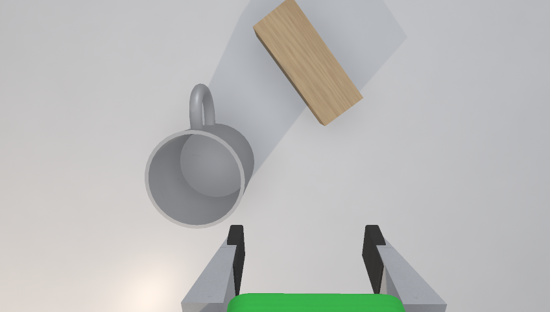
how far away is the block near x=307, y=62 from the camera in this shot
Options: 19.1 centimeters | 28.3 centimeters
28.3 centimeters
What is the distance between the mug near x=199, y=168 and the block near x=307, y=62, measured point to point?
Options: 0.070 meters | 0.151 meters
0.151 meters
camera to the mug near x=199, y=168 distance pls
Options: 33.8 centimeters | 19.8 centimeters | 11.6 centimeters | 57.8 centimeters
33.8 centimeters
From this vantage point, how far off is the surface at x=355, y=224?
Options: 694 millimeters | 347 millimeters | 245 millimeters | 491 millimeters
347 millimeters
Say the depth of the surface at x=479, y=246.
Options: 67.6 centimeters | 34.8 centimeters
34.8 centimeters
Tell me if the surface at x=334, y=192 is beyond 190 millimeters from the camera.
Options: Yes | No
Yes
